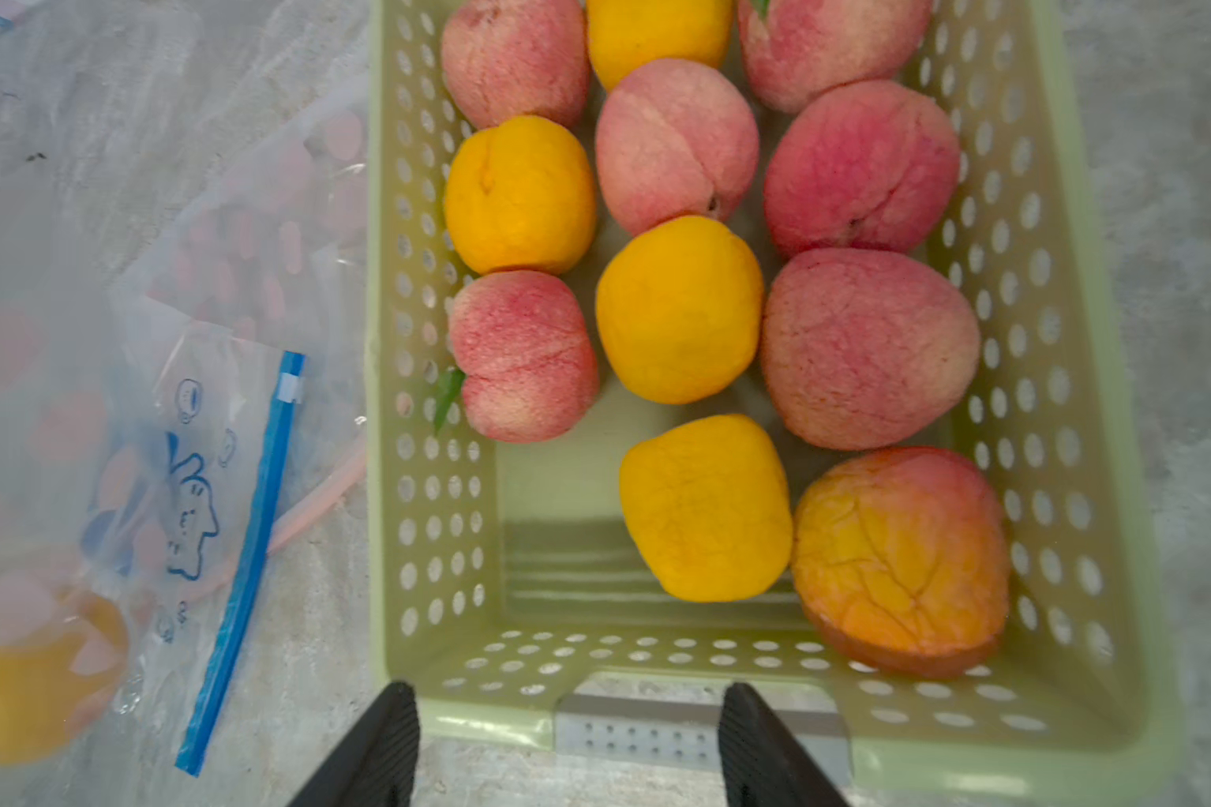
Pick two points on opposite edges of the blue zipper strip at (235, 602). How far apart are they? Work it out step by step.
Real size ≈ 23.5 cm
Edge pixels: (191, 774), (301, 354)
Size in pixels = √((301 − 191)² + (774 − 354)²) = 434 px
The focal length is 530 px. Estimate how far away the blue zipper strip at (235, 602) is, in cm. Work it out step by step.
Depth = focal length × real size ÷ size in pixels = 530 × 23.5 ÷ 434 = 28.7 cm
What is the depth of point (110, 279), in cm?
38.1
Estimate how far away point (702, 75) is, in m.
0.20
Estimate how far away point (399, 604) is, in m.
0.19
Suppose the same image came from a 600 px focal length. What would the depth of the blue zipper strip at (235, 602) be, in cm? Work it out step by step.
Depth = focal length × real size ÷ size in pixels = 600 × 23.5 ÷ 434 = 32.5 cm
